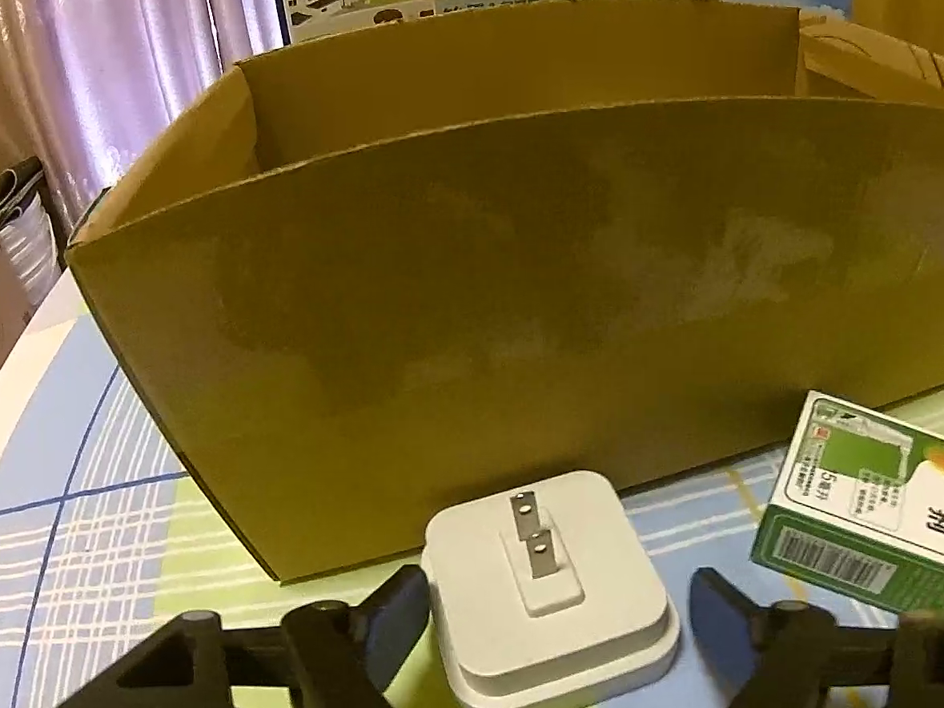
[request] Does the white plug adapter surpass 4.2 cm in width? Write 1 for yes and 0 for no.
[reply] 1
[request] When you look at this picture and think about how far things are from the camera, which would you say is nearer, the green-and-white carton or the cardboard box seen at (415, 268)?
[reply] I'd say the cardboard box.
[request] Distance between the white plug adapter seen at (553, 612) and the cardboard box seen at (415, 268) please
A rough figure will do.
[reply] I get 8 cm.
